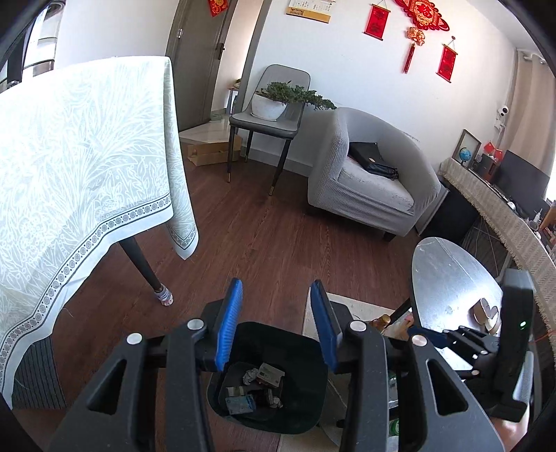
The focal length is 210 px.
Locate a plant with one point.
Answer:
[268,115]

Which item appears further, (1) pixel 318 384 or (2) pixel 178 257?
(2) pixel 178 257

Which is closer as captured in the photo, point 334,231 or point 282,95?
point 282,95

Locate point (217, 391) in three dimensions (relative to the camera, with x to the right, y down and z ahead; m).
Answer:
(-0.169, 0.464, 0.470)

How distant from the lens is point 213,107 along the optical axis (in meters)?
2.359

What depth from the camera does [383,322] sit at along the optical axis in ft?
1.707

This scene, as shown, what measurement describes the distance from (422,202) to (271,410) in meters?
1.208

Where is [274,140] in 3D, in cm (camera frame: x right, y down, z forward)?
(-1.7, -71.0, 159.7)

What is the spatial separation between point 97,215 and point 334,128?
100.8cm

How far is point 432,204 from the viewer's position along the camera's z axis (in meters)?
1.388

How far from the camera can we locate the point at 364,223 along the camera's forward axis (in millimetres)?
1170

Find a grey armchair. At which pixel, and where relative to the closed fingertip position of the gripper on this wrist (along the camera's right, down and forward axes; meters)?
(368, 174), offset (0.518, -0.348, 0.956)

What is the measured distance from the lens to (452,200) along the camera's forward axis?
1.225 meters

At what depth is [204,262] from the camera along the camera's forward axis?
2.764 ft

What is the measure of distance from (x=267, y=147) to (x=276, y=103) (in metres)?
0.545

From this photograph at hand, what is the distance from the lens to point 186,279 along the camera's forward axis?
760 mm

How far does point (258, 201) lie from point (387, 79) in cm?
130.7

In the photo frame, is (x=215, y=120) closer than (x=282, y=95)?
No

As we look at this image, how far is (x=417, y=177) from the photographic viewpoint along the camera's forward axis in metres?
1.028

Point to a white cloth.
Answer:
[70,167]
